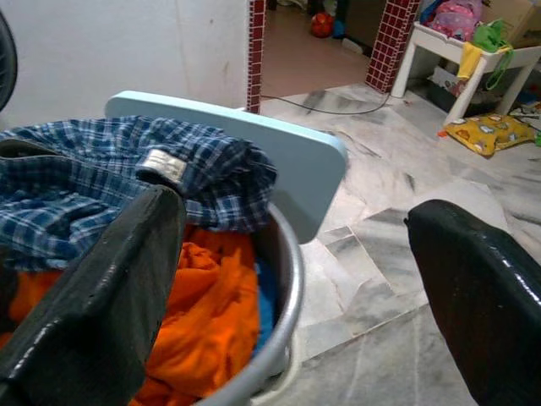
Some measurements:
**Question:** depth from camera for the point at (523, 125)
A) 1214.3 cm
B) 315.8 cm
C) 619.3 cm
D) 161.0 cm
**Answer:** D

**Question:** What is the distance between the camera and the point at (278, 381)?
A) 19.8 cm
B) 32.3 cm
**Answer:** B

**Question:** Depth check: which is nearer the camera, the point at (205, 322) or the point at (161, 303)?
A) the point at (205, 322)
B) the point at (161, 303)
**Answer:** B

